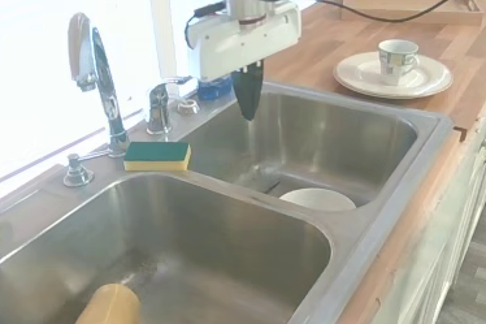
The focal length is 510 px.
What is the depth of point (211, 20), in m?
0.689
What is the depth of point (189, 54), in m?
0.697
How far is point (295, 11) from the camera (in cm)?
76.3
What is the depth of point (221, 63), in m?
0.713
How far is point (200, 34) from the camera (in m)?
0.672
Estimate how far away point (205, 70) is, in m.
0.700
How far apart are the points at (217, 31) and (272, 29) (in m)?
0.104
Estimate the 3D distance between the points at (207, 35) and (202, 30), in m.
0.010
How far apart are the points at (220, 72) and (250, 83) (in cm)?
7.2
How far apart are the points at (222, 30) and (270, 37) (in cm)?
9.5
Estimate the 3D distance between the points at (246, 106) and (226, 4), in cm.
16.7
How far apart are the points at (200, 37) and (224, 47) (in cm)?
4.4
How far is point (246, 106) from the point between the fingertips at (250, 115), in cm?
2.7
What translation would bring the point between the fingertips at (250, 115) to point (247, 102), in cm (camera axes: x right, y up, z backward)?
-0.4, 1.6, 3.2
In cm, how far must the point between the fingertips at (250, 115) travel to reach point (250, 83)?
6.1
